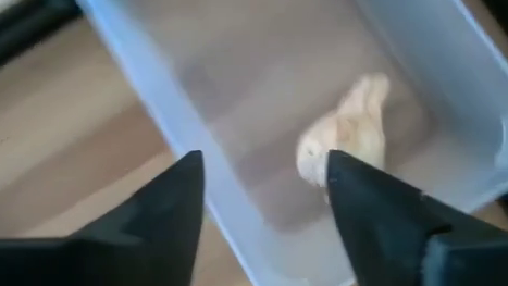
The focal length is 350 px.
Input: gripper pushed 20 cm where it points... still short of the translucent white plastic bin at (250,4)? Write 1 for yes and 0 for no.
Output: 0
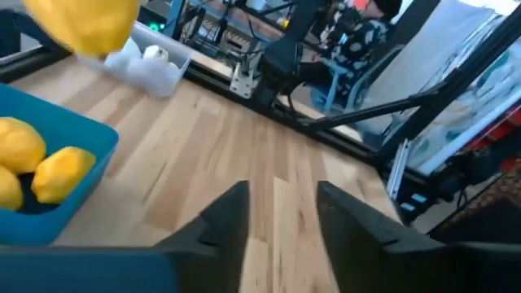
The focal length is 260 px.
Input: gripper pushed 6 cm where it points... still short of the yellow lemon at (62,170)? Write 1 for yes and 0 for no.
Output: 1
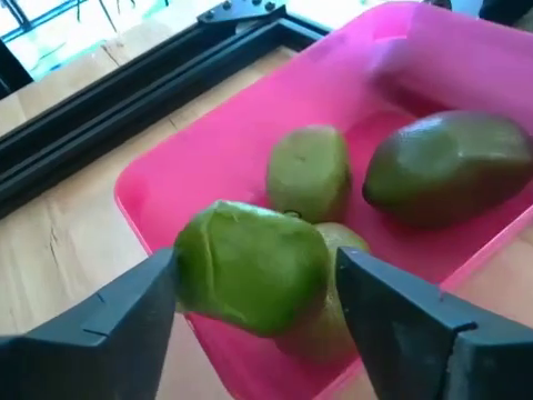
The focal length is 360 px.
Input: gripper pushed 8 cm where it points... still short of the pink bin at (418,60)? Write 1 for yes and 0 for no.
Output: 1
